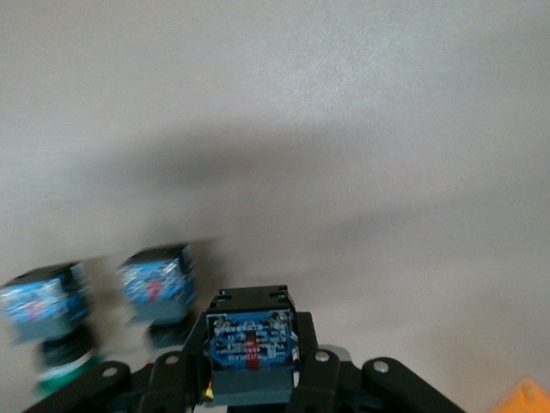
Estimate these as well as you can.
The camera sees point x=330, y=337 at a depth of 23.7 centimetres.
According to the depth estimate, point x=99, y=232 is 21.9 centimetres from the camera.
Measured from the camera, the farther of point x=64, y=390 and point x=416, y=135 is point x=416, y=135.
